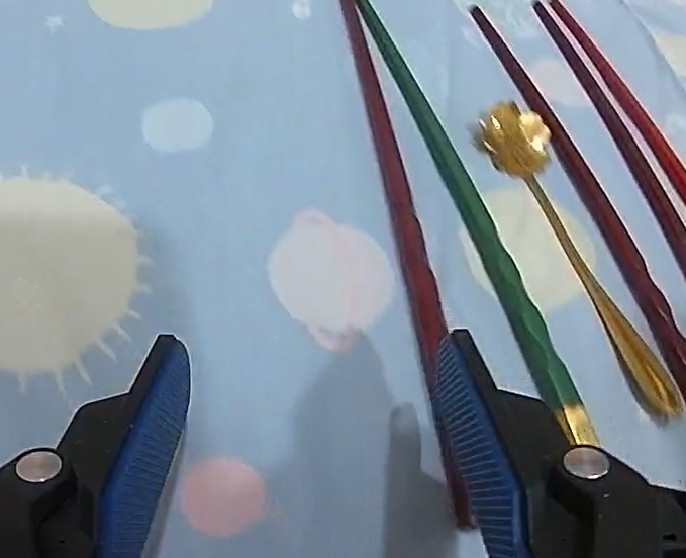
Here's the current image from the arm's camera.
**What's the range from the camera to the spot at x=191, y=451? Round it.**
Roughly 14 cm.

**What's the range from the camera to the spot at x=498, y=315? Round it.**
Roughly 17 cm.

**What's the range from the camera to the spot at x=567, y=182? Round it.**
Roughly 20 cm.

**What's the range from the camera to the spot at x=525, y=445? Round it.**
Roughly 9 cm.

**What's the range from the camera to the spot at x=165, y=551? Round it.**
Roughly 12 cm.

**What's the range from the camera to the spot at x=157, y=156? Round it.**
Roughly 18 cm.

